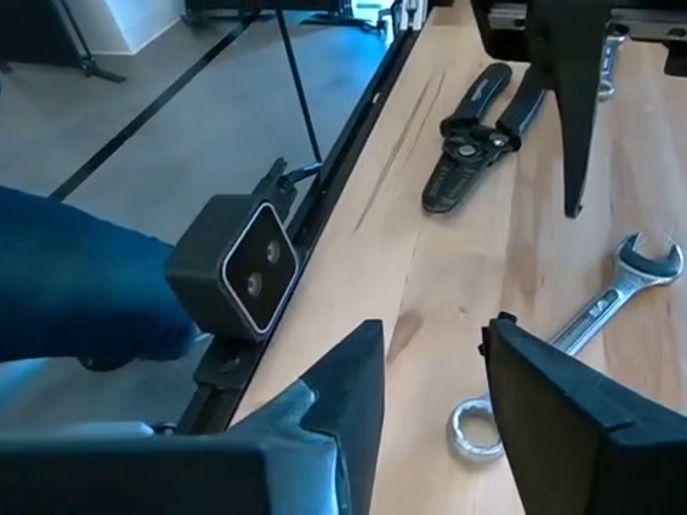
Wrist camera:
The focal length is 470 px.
Judging by eye, the spot at pixel 598,326 is 7.2in from the camera.
Weighing the spot at pixel 269,251 against the spot at pixel 249,165 for camera distance, the nearer is the spot at pixel 269,251.
Measured point to point, the spot at pixel 490,448 and the spot at pixel 249,165 are 62.1in apart.
Between the spot at pixel 146,148 and the spot at pixel 525,206, the more distant from the lens is the spot at pixel 146,148.
